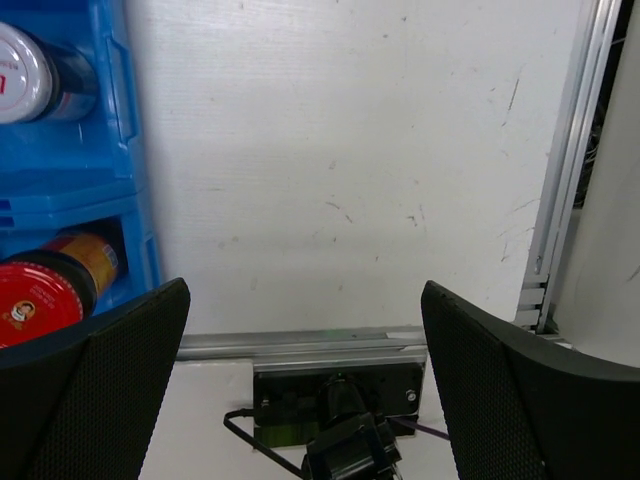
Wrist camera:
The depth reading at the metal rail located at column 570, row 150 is 43.3 centimeters.
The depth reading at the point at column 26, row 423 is 6.9 centimeters.
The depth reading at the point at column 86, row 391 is 8.6 centimeters.
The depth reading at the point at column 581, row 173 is 47.1 centimeters.
